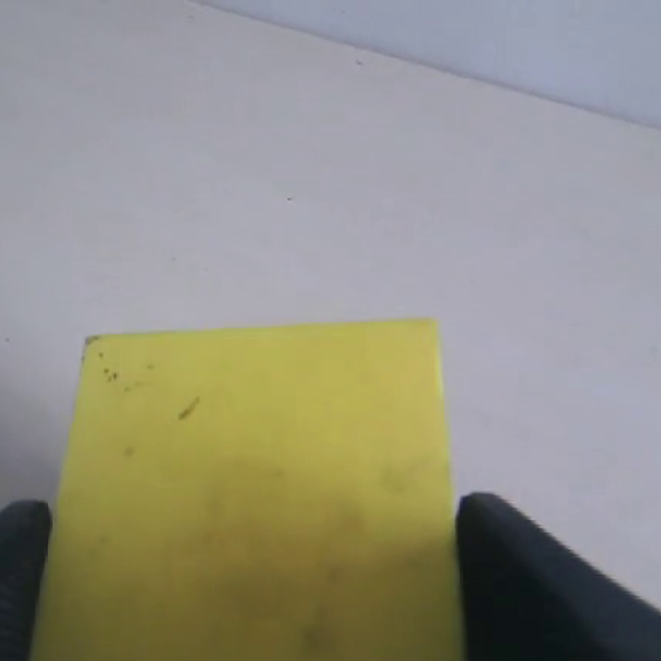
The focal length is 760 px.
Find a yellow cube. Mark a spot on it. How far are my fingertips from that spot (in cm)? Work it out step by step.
Where the fingertips would meet: pixel (253, 556), depth ≈ 12.0 cm
Yellow cube: pixel (251, 568), depth ≈ 10.5 cm
Forward = object depth − fingertip depth = 10.5 − 12.0 = -1.5 cm
Right of the fingertips ≈ 0.0 cm
Down from the fingertips ≈ -0.3 cm
Total distance = √(forward² + right² + down²) = √((-1.5)² + 0.0² + (-0.3)²) = 1.5 cm
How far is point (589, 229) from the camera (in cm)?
37.9
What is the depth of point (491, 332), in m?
0.352
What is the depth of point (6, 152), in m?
0.444
